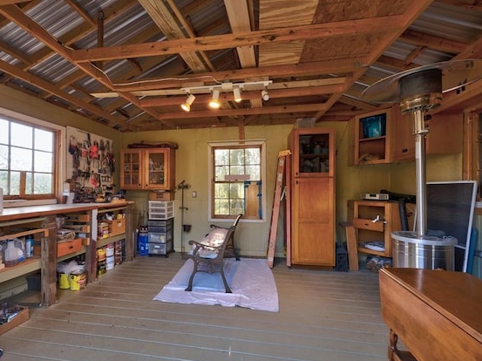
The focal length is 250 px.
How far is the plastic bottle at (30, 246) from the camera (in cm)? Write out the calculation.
Opposite edges: (29, 235), (29, 257)
Actual size ≈ 23.3 cm
Apparent size = 257 − 235 = 22 px
Distance = focal length × actual size / apparent size = 250 × 23.3 / 22 = 264.8 cm
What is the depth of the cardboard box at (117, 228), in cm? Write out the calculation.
Opposite edges: (115, 219), (115, 235)
Actual size ≈ 26.0 cm
Apparent size = 235 − 219 = 16 px
Distance = focal length × actual size / apparent size = 250 × 26.0 / 16 = 406.2 cm
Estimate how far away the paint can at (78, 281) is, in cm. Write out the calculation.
Opposite edges: (77, 272), (77, 290)
Actual size ≈ 22.4 cm
Apparent size = 290 − 272 = 18 px
Distance = focal length × actual size / apparent size = 250 × 22.4 / 18 = 311.1 cm
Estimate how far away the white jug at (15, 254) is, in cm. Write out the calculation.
Opposite edges: (14, 239), (14, 265)
Actual size ≈ 24.9 cm
Apparent size = 265 − 239 = 26 px
Distance = focal length × actual size / apparent size = 250 × 24.9 / 26 = 239.4 cm
